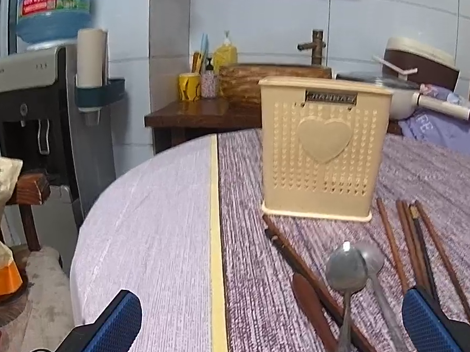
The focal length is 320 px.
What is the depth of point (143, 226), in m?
0.348
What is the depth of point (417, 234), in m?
0.341
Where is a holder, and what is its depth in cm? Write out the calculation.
Location: (325, 148)
Edges: (262, 144), (381, 153)
Size in pixels = √((381 − 262)² + (153 − 144)²) = 119 px
Physical size ≈ 13.0 cm
Distance from the camera = focal length × physical size / size in pixels = 320 × 13.0 / 119 = 35.0 cm
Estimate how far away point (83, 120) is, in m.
0.835
